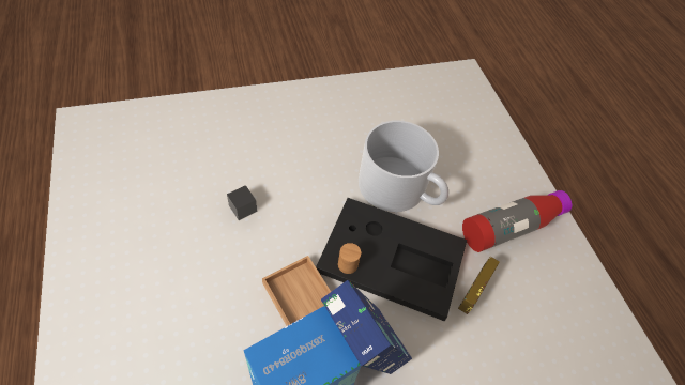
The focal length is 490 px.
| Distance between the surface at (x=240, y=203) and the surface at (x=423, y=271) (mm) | 227 |
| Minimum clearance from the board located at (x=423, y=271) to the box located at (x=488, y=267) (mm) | 10 |
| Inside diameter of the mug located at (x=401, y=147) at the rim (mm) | 84 |
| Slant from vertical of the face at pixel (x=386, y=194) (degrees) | 0 |
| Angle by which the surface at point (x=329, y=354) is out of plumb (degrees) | 90 |
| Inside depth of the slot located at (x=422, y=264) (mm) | 10 |
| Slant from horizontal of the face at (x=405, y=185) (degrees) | 90 |
